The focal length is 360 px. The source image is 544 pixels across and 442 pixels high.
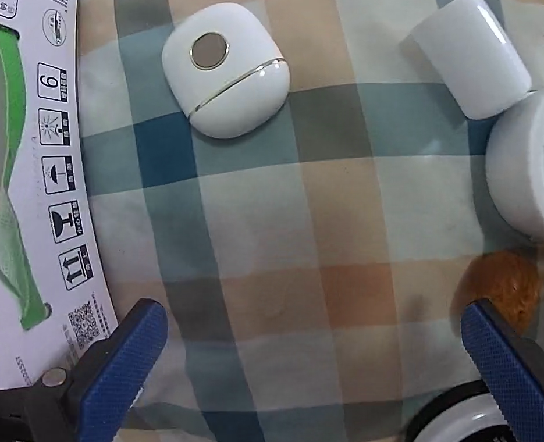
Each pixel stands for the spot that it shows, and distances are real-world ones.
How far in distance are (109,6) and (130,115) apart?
64mm

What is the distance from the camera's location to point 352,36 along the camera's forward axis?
5.24 inches

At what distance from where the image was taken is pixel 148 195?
6.36 inches

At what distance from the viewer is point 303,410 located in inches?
6.58

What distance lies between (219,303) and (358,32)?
0.14 meters

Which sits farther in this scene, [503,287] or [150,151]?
[150,151]

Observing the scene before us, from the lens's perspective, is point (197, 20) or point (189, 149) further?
point (189, 149)

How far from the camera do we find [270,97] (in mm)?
134

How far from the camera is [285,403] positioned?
6.60 inches

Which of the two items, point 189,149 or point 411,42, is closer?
point 411,42

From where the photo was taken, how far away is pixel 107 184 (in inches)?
6.38

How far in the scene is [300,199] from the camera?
149 mm

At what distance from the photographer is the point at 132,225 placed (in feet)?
0.54

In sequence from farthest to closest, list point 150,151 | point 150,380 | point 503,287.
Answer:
point 150,380 > point 150,151 > point 503,287

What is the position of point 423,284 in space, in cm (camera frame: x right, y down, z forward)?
(6.6, 2.9, 14.6)

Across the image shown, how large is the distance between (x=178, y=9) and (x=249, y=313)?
5.78 inches

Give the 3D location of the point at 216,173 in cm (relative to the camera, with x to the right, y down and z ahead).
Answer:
(-2.4, -2.0, 15.4)

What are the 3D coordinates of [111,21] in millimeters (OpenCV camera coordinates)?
(-86, -100, 150)

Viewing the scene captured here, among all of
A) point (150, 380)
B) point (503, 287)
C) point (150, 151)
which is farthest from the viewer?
point (150, 380)

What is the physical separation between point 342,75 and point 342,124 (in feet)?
0.07

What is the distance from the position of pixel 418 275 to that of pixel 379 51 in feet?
0.32

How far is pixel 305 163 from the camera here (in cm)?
14.6

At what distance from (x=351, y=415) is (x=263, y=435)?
0.05 m
